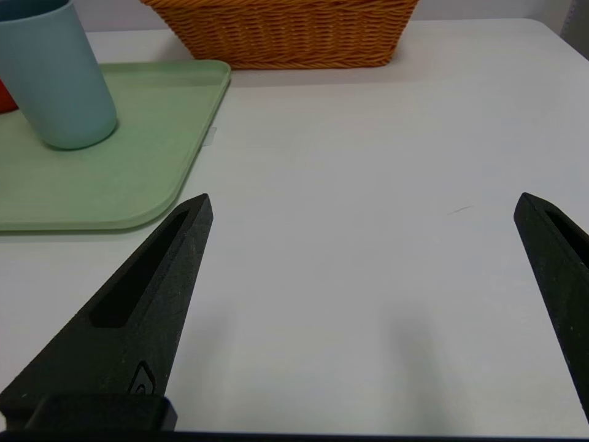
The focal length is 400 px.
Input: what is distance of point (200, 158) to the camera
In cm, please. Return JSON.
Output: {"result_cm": 34}
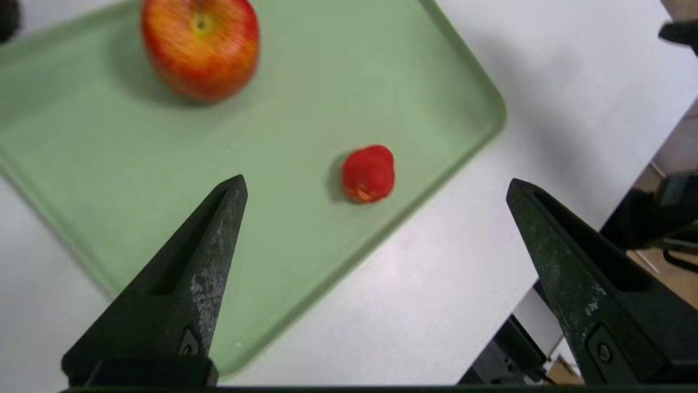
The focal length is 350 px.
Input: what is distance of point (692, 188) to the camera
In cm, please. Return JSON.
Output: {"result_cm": 33}
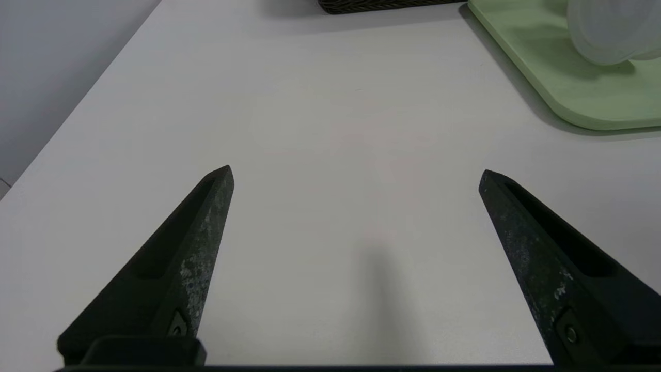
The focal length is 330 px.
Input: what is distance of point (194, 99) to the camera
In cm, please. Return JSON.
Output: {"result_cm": 32}
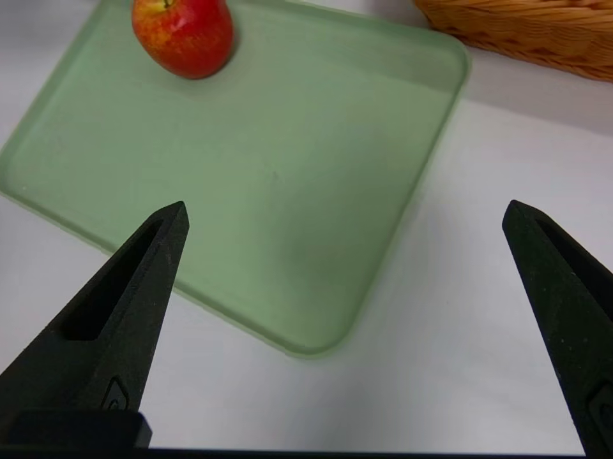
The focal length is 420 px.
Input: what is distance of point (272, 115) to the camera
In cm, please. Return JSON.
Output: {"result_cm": 35}
